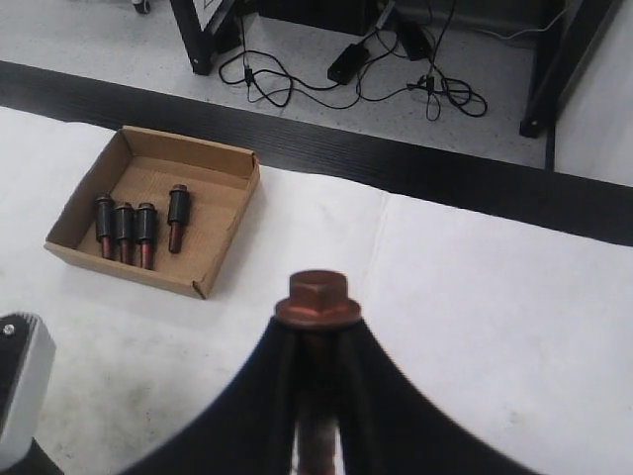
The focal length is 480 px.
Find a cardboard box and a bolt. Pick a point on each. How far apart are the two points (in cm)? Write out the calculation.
Cardboard box: pixel (225, 225), depth ≈ 50.1 cm
Bolt: pixel (318, 295), depth ≈ 10.7 cm
Difference across the image ≈ 9.6 cm
Depth difference = 50.1 − 10.7 = 39.4 cm
Straight-line distance = √(difference across the image² + depth difference²) = √(9.6² + 39.4²) = 40.6 cm
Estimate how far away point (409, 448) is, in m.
0.07
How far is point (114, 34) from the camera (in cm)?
177.1
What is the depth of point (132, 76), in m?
1.65
